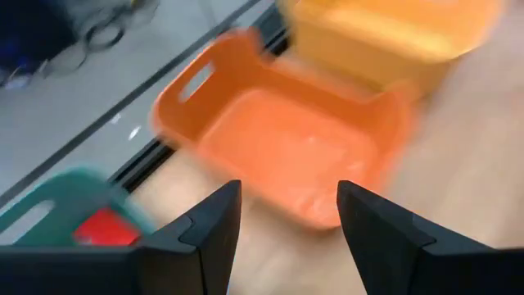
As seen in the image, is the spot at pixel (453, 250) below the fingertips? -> yes
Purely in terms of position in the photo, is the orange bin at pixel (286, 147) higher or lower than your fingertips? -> higher
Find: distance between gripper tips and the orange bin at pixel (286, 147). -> roughly 18.4 cm
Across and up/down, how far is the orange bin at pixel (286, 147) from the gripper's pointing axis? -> right 1.4 cm, down 4.2 cm
